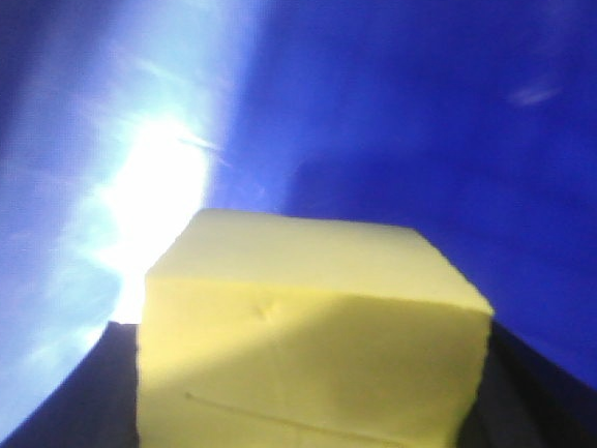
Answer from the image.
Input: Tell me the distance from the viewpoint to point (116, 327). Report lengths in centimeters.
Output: 10.4 cm
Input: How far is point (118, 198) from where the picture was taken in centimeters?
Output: 17.5 cm
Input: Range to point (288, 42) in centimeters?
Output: 17.9 cm
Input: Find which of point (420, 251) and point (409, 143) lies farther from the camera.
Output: point (409, 143)
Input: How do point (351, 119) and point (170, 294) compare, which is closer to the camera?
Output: point (170, 294)
